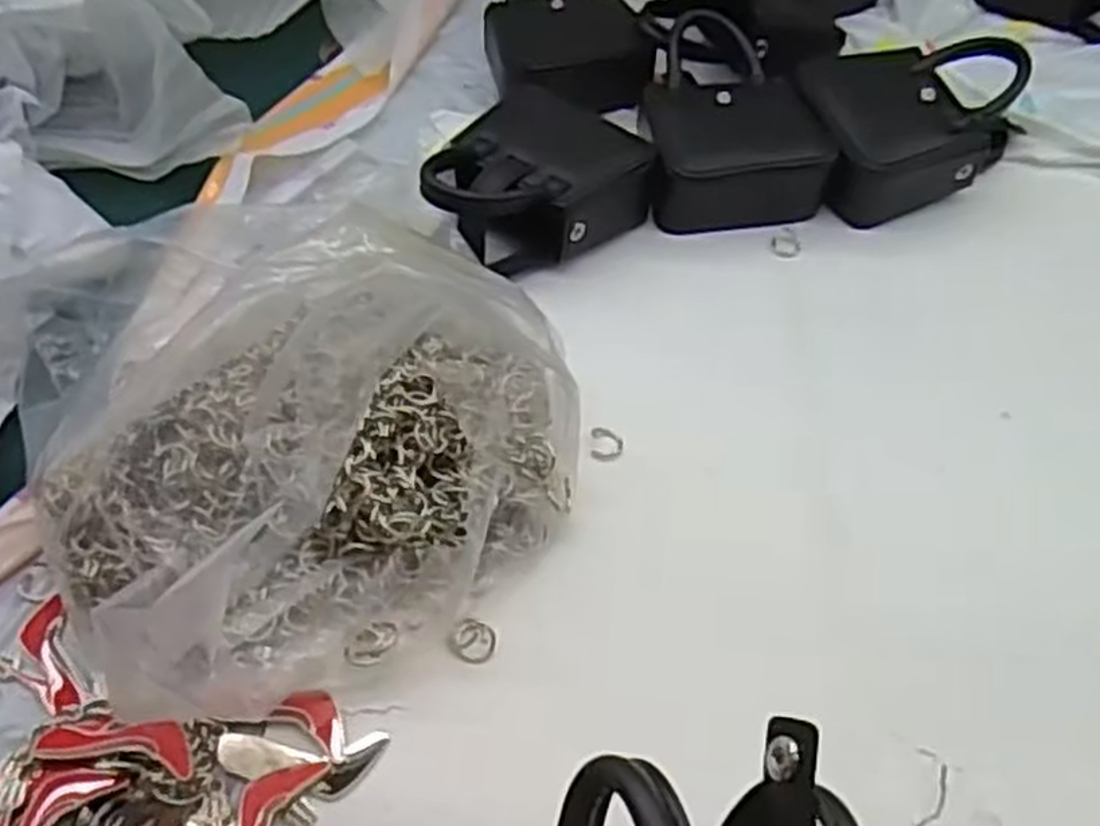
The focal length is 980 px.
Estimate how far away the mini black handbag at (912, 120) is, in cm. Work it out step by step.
Edge pixels: (792, 73), (1031, 73)
Real size ~ 10.8 cm
Size in the image = 1031 - 792 = 239 px
Depth = focal length * real size / size in the image = 980 * 10.8 / 239 = 44.3 cm
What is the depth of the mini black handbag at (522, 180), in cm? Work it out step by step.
Edge pixels: (481, 262), (635, 134)
Real size ~ 8.4 cm
Size in the image = sqrt((635 - 481)**2 + (262 - 134)**2) = 200 px
Depth = focal length * real size / size in the image = 980 * 8.4 / 200 = 41.2 cm
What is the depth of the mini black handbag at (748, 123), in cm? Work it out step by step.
Edge pixels: (713, 9), (713, 232)
Real size ~ 10.0 cm
Size in the image = 232 - 9 = 223 px
Depth = focal length * real size / size in the image = 980 * 10.0 / 223 = 43.9 cm
